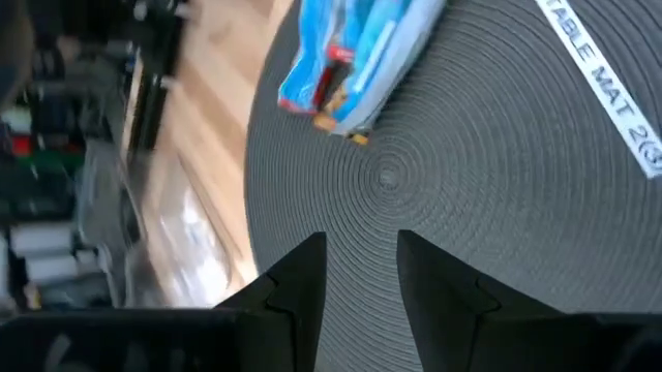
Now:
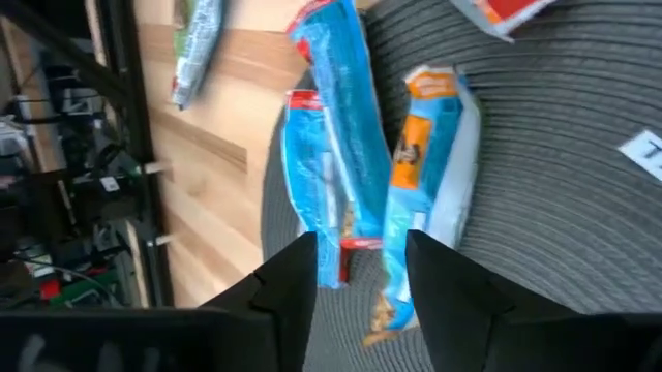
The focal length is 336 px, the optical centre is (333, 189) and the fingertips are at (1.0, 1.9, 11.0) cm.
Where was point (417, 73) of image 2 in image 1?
out of view
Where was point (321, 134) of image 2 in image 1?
out of view
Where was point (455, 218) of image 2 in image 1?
[415, 38]
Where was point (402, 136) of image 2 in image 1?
out of view
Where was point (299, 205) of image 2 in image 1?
[306, 25]
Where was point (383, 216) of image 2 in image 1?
[363, 27]
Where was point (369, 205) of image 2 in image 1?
[359, 14]
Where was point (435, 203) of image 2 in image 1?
[405, 17]
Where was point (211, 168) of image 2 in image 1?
[238, 15]
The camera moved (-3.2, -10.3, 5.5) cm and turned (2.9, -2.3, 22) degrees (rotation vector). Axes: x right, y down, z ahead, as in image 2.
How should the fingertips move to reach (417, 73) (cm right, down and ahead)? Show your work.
Match in image 1: out of view, so can't triangulate
Estimated depth ≈ 13.2 cm
Right of the camera = (x − centre x) × depth / focal length = (417 − 333) × 13.2 / 336 = 3.3 cm
Down from the camera = (y − centre y) × depth / focal length = (73 − 189) × 13.2 / 336 = -4.6 cm
From the fingertips = (right, down, depth) − fingertips = (3.3, -4.6, 13.2) − (1.0, 1.9, 11.0) = (2.3, -6.5, 2.2) cm
Is that point where the fingertips would close? no
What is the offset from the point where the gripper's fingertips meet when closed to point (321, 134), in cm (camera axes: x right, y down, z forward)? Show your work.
Match in image 1: out of view, so can't triangulate
Estimated depth ≈ 18.1 cm
Right of the camera = (x − centre x) × depth / focal length = (321 − 333) × 18.1 / 336 = -0.6 cm
Down from the camera = (y − centre y) × depth / focal length = (134 − 189) × 18.1 / 336 = -3.0 cm
From the fingertips = (right, down, depth) − fingertips = (-0.6, -3.0, 18.1) − (1.0, 1.9, 11.0) = (-1.6, -4.9, 7.1) cm
Is that point where the fingertips would close? no
